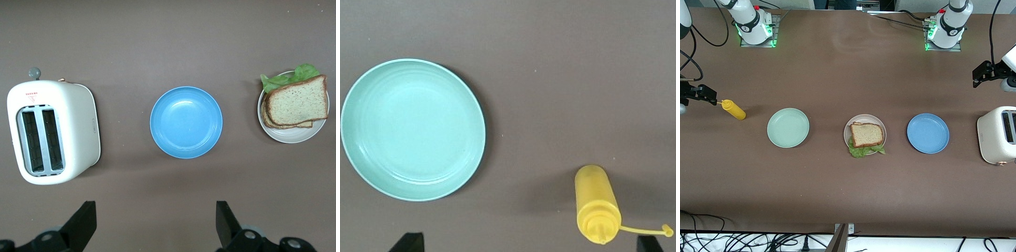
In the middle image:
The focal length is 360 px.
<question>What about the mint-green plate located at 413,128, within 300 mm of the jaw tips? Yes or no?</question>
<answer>No</answer>
